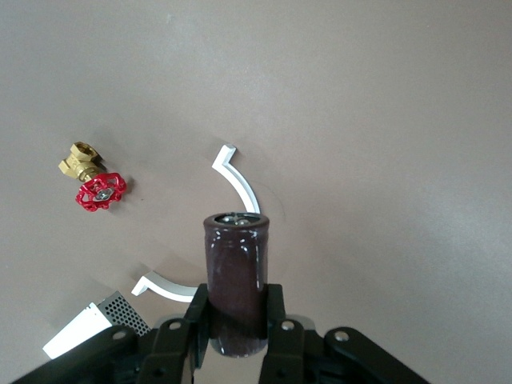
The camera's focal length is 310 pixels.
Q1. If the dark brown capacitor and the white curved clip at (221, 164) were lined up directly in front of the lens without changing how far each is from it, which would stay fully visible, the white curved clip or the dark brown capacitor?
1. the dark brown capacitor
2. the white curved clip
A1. 1. the dark brown capacitor

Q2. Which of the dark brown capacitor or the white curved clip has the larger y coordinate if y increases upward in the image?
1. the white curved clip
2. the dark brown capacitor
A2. 1. the white curved clip

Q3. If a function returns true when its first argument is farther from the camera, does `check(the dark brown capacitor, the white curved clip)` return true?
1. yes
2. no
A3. 2. no

